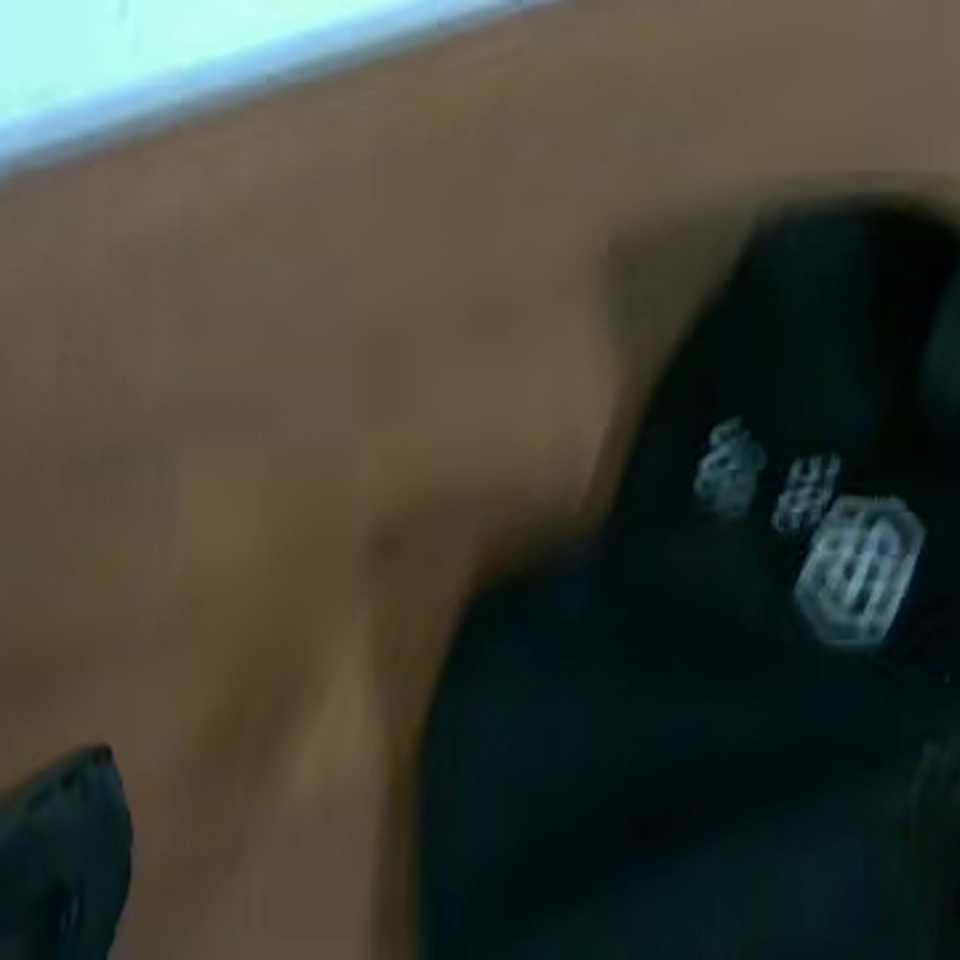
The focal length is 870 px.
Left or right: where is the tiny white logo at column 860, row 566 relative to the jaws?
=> Right.
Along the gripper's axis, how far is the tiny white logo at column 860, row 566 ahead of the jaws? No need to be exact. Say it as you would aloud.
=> Eight centimetres.
